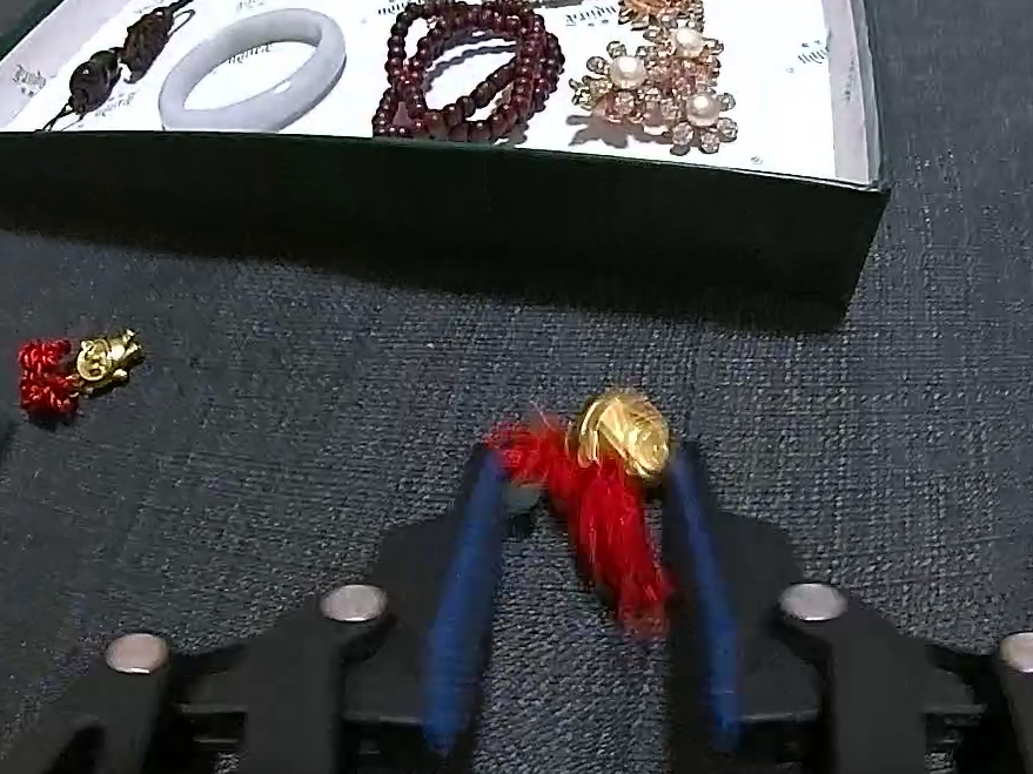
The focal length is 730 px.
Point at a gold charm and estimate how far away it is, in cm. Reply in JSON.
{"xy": [106, 358], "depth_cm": 14.8}
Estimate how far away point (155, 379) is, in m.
0.15
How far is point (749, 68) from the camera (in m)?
0.21
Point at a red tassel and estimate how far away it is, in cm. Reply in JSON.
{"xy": [596, 496], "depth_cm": 12.1}
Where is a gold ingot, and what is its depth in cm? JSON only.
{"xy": [622, 422], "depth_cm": 13.1}
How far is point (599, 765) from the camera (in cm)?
9.7
